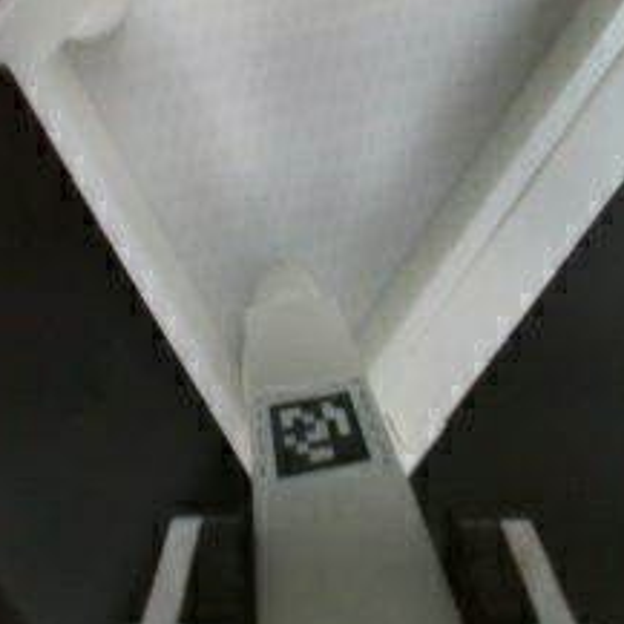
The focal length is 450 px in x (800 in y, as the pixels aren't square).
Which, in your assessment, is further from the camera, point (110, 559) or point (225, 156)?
point (110, 559)

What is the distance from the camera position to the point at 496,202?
155 millimetres

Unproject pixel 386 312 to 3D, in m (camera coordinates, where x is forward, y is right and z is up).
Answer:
(0.173, 0.029, 0.000)

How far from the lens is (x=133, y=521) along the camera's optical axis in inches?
7.59

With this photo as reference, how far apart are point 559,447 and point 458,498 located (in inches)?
1.85

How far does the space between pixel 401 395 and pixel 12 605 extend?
0.171 metres

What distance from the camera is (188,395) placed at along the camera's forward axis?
186mm

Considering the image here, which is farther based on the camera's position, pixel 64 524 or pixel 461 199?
pixel 64 524

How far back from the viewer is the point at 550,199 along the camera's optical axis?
156 mm

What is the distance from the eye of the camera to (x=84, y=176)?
0.142 metres

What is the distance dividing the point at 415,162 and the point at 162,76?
3.79 inches

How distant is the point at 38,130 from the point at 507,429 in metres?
0.199

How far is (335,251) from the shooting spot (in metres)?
0.180

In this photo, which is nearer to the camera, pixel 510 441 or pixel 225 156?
pixel 225 156

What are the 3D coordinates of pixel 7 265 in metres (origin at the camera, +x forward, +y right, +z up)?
(0.173, -0.114, 0.010)

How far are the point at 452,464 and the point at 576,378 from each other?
5.8 cm

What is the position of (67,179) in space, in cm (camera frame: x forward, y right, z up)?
(16.9, -9.0, 2.7)

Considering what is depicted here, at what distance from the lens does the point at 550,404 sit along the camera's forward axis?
199mm

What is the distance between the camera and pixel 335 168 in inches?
6.89

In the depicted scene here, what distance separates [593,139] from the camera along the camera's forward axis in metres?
0.153

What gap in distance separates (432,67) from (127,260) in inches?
4.56
